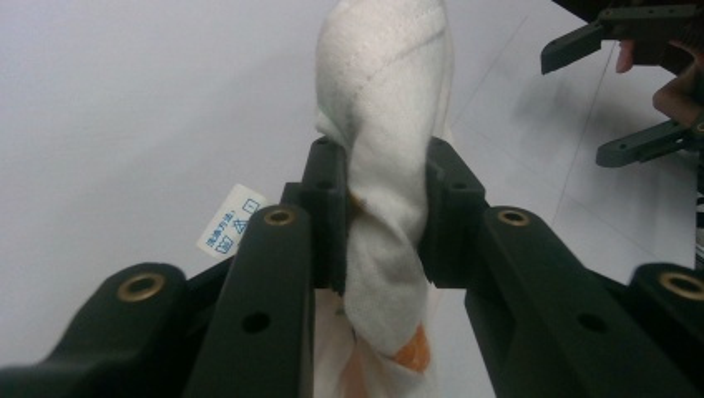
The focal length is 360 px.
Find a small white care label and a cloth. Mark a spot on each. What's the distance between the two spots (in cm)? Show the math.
Small white care label: pixel (218, 242), depth ≈ 17.4 cm
Cloth: pixel (384, 42), depth ≈ 8.9 cm
Difference in the image plane ≈ 9.4 cm
Depth difference = 17.4 - 8.9 = 8.5 cm
Straight-line distance = √(difference in the image plane² + depth difference²) = √(9.4² + 8.5²) = 12.7 cm
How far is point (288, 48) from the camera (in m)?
0.248
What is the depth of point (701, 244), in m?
0.276
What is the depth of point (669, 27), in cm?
22.6
